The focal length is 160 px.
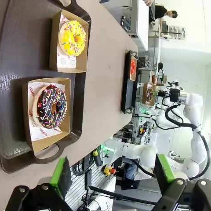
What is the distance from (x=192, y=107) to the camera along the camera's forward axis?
91.2 cm

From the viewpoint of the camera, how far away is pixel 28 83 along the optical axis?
0.884 ft

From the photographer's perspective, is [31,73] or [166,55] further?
[166,55]

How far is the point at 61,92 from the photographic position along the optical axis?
0.347m

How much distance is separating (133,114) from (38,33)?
2.380 m

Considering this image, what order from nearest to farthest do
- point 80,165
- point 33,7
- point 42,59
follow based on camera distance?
1. point 33,7
2. point 42,59
3. point 80,165

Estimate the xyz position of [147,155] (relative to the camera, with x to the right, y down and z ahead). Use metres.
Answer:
(0.281, 0.339, 1.022)

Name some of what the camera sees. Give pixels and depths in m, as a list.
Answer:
- yellow donut (71,38): 0.352 m

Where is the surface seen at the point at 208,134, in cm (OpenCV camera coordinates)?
(282.8, 78.6, 368.9)

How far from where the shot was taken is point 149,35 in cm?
418.6

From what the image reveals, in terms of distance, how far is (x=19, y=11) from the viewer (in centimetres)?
24.2

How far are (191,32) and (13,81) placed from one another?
4.958 m

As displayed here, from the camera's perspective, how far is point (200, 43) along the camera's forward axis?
378.3 centimetres

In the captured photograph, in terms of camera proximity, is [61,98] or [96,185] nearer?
[61,98]

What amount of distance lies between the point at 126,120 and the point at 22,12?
94.0cm

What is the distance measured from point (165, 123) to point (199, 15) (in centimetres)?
360.0

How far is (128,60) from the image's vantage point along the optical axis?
907 mm

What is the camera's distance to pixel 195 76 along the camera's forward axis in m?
4.225
